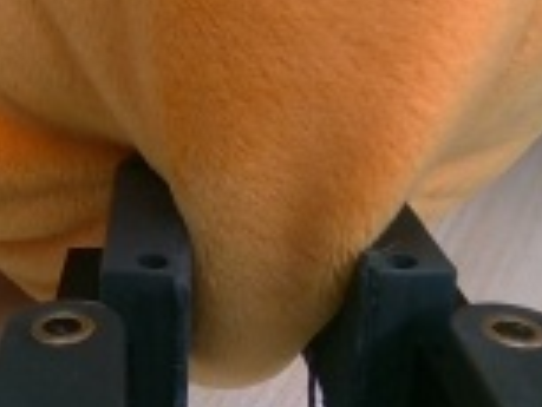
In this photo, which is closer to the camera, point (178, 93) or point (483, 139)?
point (178, 93)

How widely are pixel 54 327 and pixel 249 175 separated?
0.080 ft

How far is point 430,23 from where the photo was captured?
76mm

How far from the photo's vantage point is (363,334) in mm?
80

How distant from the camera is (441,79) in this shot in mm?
75

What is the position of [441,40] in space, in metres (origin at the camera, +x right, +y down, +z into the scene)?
(0.016, -0.016, 0.075)

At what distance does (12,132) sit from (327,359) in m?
0.047

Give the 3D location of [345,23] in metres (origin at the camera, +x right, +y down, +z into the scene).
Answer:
(0.007, -0.017, 0.072)

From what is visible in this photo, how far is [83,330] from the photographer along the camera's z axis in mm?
69

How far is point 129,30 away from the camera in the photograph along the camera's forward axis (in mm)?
76

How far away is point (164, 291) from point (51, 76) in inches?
1.16

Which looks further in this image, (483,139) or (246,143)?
(483,139)

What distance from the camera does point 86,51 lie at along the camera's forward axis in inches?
3.22

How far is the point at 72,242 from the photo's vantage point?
104 millimetres

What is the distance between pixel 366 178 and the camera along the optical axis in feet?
0.258

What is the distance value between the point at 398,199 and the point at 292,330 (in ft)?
0.065

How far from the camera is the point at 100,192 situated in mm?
97

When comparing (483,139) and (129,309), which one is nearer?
(129,309)

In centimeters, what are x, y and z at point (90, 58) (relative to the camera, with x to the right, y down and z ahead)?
(-2.0, -1.6, 8.1)

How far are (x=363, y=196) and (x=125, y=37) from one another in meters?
0.029

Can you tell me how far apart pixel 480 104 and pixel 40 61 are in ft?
0.161
